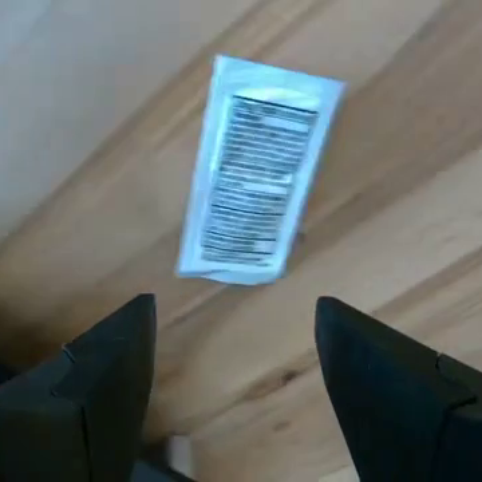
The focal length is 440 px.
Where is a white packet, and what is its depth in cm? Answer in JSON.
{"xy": [271, 102], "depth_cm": 10.6}
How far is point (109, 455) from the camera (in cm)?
6.9
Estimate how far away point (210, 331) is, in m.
0.14
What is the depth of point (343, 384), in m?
0.09
